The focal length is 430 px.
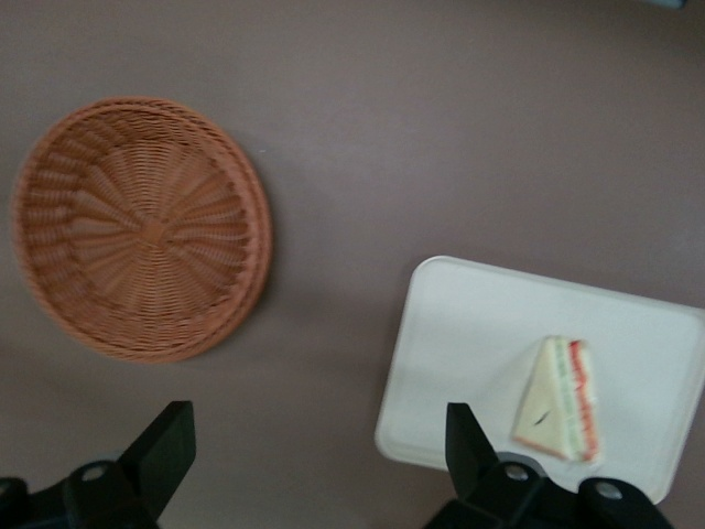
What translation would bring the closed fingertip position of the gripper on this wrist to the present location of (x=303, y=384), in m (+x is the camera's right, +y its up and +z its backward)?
(-0.054, -0.092, -0.377)

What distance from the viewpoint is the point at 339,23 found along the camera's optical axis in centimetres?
48.7

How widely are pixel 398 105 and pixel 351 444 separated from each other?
16.68 inches

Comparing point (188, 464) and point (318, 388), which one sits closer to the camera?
point (188, 464)

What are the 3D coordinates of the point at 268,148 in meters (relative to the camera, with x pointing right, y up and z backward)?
(-0.103, 0.144, -0.506)

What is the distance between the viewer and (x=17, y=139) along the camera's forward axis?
513 mm

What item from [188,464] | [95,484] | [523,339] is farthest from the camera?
[523,339]

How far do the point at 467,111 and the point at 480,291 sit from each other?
21.3 centimetres

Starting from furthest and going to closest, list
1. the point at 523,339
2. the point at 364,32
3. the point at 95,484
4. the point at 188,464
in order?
the point at 523,339 > the point at 364,32 > the point at 188,464 > the point at 95,484

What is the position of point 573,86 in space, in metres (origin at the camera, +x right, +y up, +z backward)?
(0.251, 0.212, -0.489)

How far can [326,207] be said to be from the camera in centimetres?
51.3

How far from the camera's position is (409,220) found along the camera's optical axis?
1.683 feet

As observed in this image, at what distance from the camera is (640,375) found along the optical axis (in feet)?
1.732

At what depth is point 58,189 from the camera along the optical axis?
0.490 m

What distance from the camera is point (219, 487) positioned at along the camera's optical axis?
1.839 ft

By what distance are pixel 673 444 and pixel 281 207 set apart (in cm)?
57.4

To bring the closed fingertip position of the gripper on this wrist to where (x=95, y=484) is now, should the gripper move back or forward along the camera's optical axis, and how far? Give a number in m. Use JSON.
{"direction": "back", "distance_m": 0.064}

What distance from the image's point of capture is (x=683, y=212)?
19.83 inches

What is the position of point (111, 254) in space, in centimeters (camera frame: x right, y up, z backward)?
(-29.4, 2.0, -51.3)

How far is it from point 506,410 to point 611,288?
0.650 ft

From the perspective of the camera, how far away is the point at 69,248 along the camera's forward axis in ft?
1.680

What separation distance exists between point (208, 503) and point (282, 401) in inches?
6.91

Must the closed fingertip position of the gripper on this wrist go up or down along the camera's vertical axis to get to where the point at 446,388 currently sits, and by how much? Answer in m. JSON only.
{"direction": "down", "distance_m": 0.096}

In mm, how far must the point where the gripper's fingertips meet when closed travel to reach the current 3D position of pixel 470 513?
87

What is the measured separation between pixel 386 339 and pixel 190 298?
0.244 m

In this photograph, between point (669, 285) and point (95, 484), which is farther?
point (669, 285)

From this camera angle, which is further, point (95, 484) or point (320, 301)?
point (320, 301)
